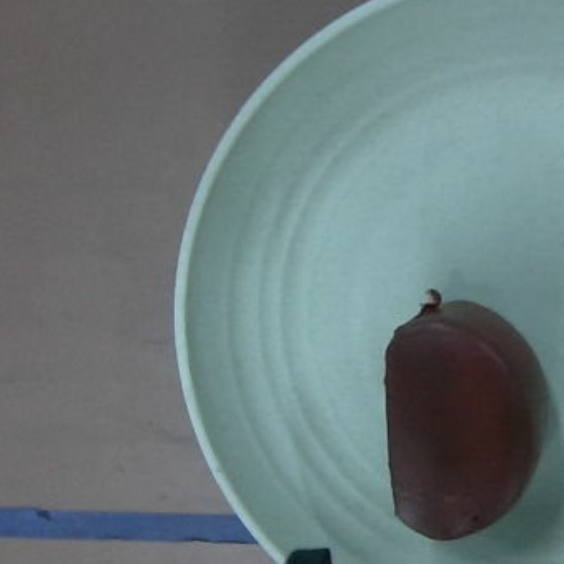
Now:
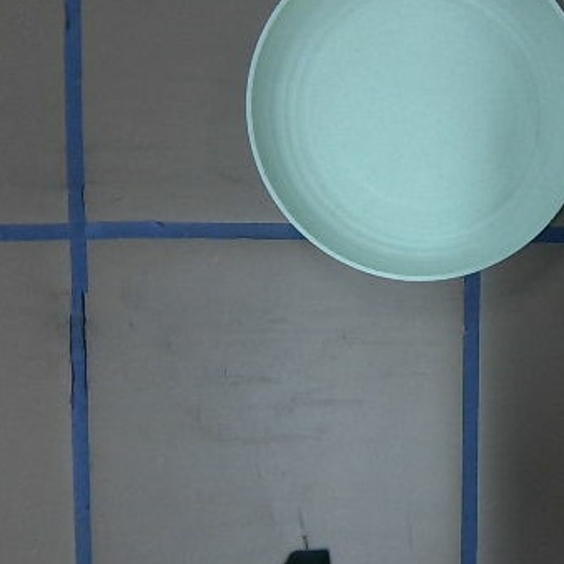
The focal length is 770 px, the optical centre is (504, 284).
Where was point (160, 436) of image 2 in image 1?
out of view
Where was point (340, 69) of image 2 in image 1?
[368, 233]
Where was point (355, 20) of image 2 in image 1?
[396, 137]
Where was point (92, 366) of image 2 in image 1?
out of view
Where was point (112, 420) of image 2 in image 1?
out of view
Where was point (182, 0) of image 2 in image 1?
[51, 95]
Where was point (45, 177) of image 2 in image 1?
out of view
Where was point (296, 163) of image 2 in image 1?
[287, 422]
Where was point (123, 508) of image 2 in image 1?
out of view
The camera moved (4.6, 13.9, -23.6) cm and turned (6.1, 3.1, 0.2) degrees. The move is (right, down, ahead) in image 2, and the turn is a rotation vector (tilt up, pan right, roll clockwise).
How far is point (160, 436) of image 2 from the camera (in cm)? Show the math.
In image 1: out of view, so can't triangulate
Depth by eye ≈ 47.8 cm
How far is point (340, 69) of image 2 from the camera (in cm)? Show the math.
In image 1: (368, 233)
Lens distortion: small
Without the rotation = (368, 233) rotated by (-6.1, -3.1, -0.2) degrees = (325, 316)
Disparity in y = 316 − 69 = 247 px
Pixels from centre = 316 − 284 = 32 px
Depth = (focal length × move down − pixels from centre × move ahead) ÷ disparity = (770 × 13.9 − 32 × (-23.6)) ÷ 247 = (10703 − (-755.2)) ÷ 247 = 11458.2 ÷ 247 = 46.4 cm
